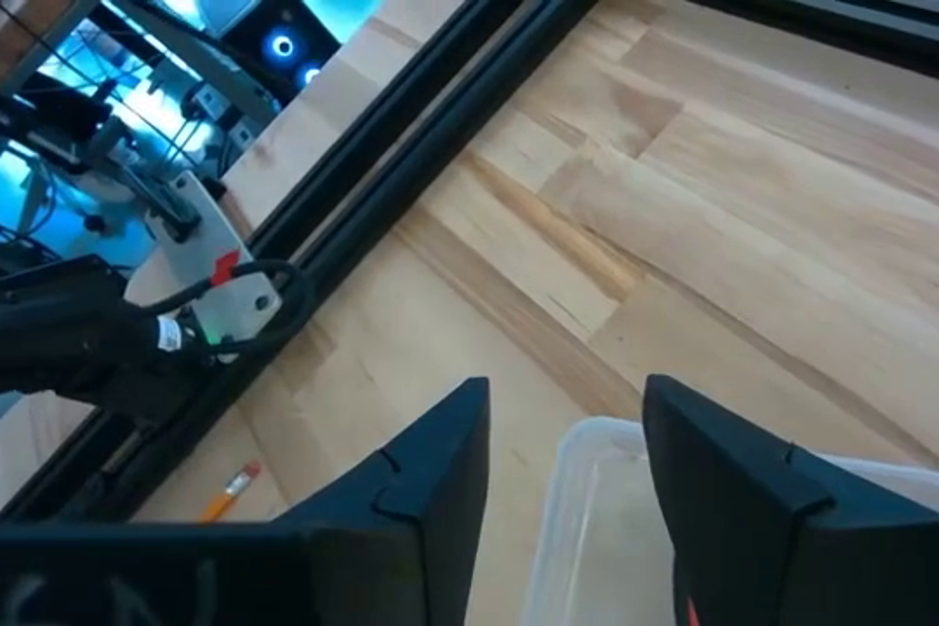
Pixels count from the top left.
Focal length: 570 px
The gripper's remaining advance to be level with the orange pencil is 0.16 m.
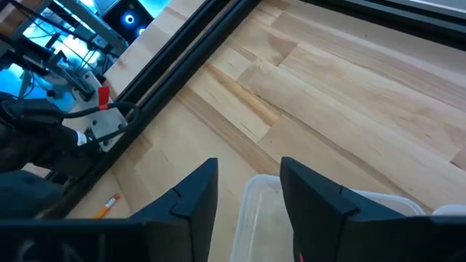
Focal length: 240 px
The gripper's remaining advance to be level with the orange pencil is 0.17 m.
